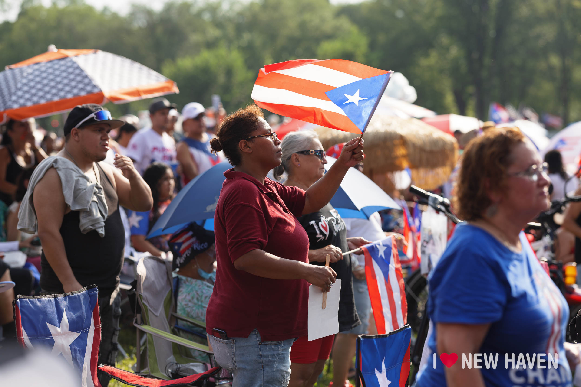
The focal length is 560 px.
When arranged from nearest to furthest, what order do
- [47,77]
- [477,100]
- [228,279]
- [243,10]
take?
[228,279] → [47,77] → [477,100] → [243,10]

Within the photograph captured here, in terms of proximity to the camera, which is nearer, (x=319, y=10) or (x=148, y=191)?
(x=148, y=191)

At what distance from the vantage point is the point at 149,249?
523cm

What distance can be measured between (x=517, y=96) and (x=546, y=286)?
175 feet

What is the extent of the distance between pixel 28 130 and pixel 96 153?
2902 millimetres

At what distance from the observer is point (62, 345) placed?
2857 mm

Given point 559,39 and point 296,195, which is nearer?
point 296,195

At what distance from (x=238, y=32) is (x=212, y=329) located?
66837 mm

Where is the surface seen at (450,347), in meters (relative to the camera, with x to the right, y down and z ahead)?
(0.47, 0.45, 1.63)

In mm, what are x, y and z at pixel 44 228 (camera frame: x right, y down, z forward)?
(-1412, 201, 3191)

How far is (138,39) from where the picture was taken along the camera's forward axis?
56594 mm

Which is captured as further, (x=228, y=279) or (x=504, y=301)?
(x=228, y=279)

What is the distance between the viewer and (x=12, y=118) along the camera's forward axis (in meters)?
5.41

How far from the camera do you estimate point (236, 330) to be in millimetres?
2479

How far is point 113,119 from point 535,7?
46.4 metres

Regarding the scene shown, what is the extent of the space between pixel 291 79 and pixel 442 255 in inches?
67.7

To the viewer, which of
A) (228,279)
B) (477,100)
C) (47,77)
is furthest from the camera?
(477,100)

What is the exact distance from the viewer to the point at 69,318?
2.90 m

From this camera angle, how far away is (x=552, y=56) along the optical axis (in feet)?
152

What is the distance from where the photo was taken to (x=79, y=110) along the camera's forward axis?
3.42 m

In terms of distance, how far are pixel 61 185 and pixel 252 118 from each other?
133cm

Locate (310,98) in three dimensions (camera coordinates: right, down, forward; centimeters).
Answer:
(11, -53, 310)

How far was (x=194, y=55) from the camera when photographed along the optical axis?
5853cm
